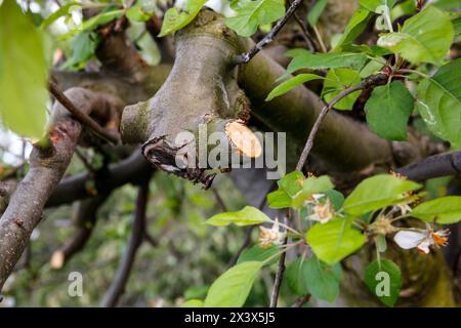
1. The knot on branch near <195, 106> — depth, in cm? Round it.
60
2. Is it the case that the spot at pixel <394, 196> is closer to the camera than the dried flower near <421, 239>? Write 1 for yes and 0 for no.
1
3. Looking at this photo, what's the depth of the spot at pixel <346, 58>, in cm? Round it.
57
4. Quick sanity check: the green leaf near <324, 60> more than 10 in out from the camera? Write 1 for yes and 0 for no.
1
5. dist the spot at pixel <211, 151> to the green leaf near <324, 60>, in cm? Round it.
10
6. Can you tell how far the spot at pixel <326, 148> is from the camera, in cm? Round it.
85
